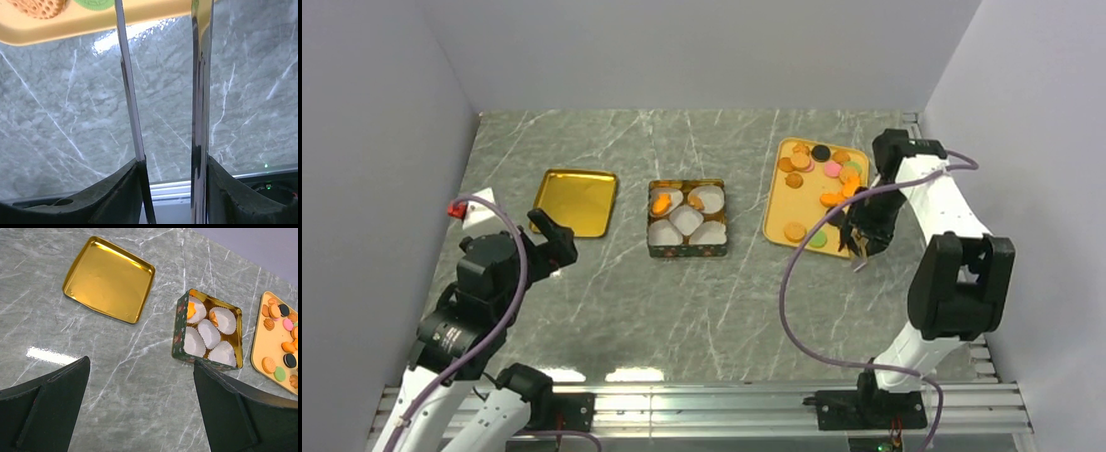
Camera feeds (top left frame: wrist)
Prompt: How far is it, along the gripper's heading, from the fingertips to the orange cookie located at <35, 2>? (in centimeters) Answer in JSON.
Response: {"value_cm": 10.3}

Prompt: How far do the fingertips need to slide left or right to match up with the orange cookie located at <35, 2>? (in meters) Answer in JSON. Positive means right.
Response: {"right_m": -0.107}

